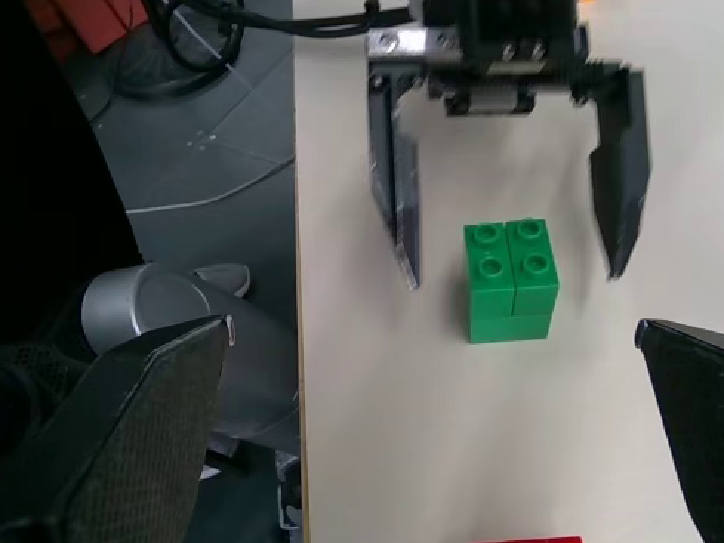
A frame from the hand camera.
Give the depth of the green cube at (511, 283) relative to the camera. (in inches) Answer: That's 7.8 inches.
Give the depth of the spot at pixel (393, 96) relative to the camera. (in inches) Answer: That's 8.7 inches.
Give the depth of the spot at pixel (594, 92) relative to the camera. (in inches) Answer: That's 8.9 inches.
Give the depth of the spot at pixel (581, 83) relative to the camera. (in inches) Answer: That's 8.6 inches.
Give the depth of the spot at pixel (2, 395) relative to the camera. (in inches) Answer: That's 11.1 inches.
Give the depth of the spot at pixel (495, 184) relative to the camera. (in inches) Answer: That's 11.0 inches.
